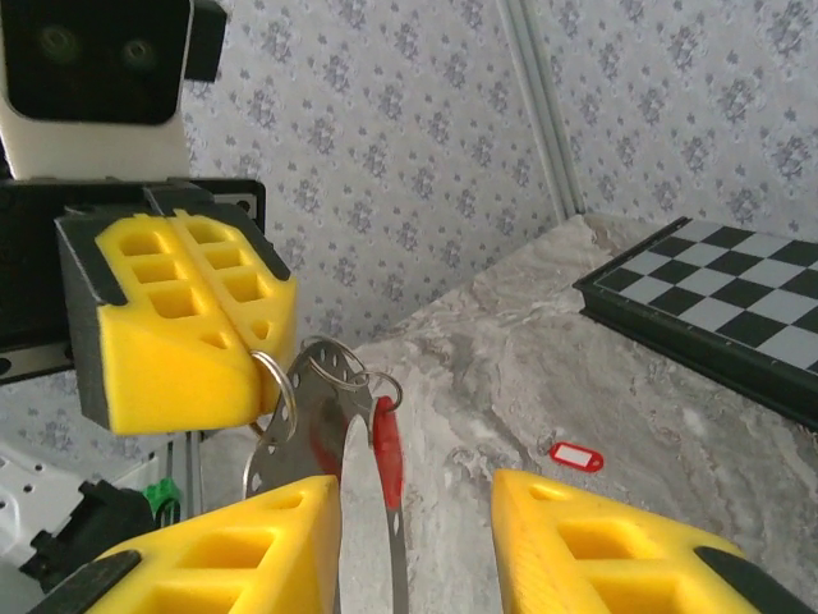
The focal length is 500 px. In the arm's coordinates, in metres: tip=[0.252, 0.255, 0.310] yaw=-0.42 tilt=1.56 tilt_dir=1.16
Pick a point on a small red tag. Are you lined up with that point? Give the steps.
Small red tag: pixel (577, 454)
Spot straight below the gripper: below the image
Error right in the image ≈ 0.051 m
Error up in the image ≈ 0.271 m
Image right, in the arm's axes = (cos(yaw), sin(yaw)) = (cos(-0.42), sin(-0.42)) = (0.913, -0.408)
Image up, in the arm's axes = (-sin(yaw), cos(yaw)) = (0.408, 0.913)
Move = error right · image right + error up · image up = 0.051 · (0.913, -0.408) + 0.271 · (0.408, 0.913) = (0.157, 0.227) m
Goal = tip + move = (0.252, 0.255) + (0.157, 0.227) = (0.409, 0.482) m
Length of the move = √(0.157² + 0.227²) = 0.276 m
Lined up (within 0.02 m)? 0.276 ≥ 0.02, so no
